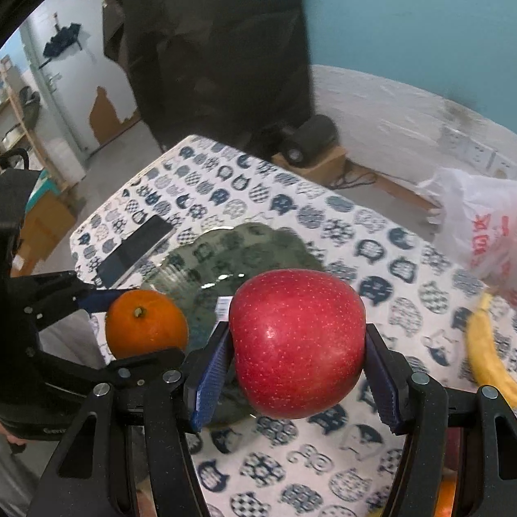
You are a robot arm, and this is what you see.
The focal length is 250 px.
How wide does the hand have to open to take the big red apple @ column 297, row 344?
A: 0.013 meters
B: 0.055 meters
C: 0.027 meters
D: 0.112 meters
B
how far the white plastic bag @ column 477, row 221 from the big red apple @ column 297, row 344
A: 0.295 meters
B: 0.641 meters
B
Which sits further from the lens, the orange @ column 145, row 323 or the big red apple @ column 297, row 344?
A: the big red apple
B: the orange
B
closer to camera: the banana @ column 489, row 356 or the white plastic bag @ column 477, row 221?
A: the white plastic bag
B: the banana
B
